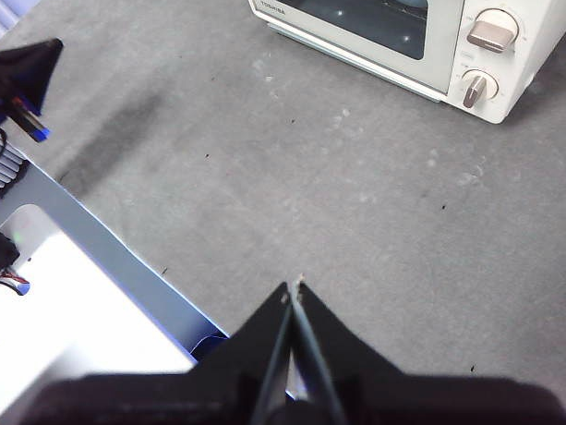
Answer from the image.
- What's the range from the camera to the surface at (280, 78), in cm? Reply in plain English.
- Depth: 57.1cm.
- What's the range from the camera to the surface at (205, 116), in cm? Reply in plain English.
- Depth: 57.5cm.
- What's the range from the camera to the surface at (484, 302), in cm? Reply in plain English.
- Depth: 41.0cm.
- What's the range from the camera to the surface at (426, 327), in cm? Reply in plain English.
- Depth: 41.4cm.
